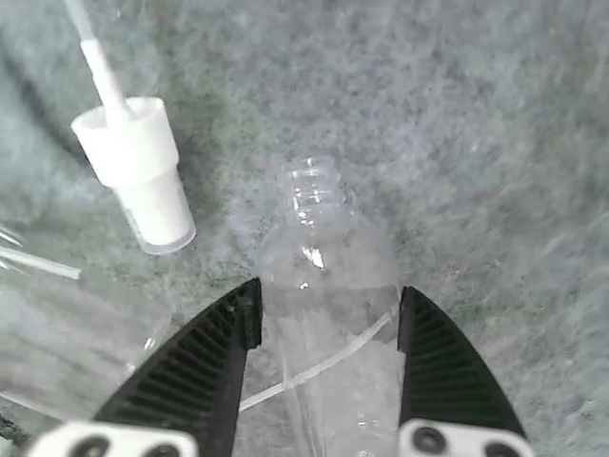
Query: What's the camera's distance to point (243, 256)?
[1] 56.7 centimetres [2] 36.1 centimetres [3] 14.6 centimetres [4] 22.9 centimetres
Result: 3
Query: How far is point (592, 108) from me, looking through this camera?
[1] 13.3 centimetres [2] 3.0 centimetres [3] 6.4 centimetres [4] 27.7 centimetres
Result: 1
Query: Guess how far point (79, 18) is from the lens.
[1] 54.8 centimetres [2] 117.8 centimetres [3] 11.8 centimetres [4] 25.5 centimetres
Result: 3
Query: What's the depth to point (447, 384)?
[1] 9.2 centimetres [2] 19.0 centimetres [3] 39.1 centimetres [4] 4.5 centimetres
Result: 1
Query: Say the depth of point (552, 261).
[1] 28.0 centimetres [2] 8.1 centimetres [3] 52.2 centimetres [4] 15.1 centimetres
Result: 4
